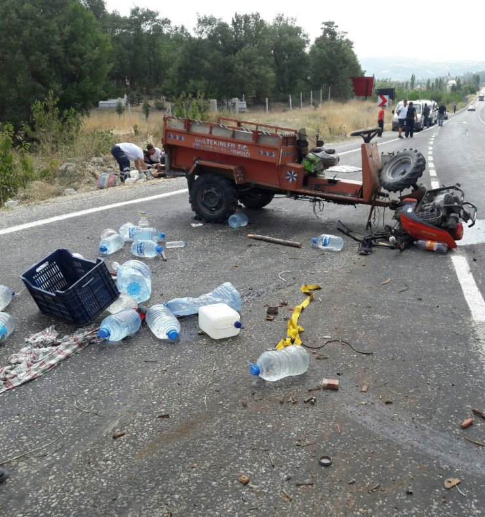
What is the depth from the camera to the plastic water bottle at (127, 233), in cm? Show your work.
Edge pixels: (127, 222), (127, 241)
Real size parallel to the image plane ≈ 28.7 cm
Apparent size = 241 - 222 = 19 px
Focal length ≈ 490 px
Depth = focal length × real size / apparent size = 490 × 28.7 / 19 = 740.2 cm
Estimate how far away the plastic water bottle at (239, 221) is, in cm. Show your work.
Edge pixels: (227, 221), (248, 220)
Real size parallel to the image plane ≈ 34.1 cm
Apparent size = √((248 - 227)² + (221 - 220)²) = 21 px
Depth = focal length × real size / apparent size = 490 × 34.1 / 21 = 795.7 cm
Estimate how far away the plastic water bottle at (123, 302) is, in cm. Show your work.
Edge pixels: (106, 310), (136, 301)
Real size parallel to the image plane ≈ 30.7 cm
Apparent size = √((136 - 106)² + (310 - 301)²) = 31 px
Depth = focal length × real size / apparent size = 490 × 30.7 / 31 = 485.3 cm
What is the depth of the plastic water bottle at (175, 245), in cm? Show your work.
Edge pixels: (165, 245), (186, 244)
Real size parallel to the image plane ≈ 30.2 cm
Apparent size = √((186 - 165)² + (245 - 244)²) = 21 px
Depth = focal length × real size / apparent size = 490 × 30.2 / 21 = 704.7 cm
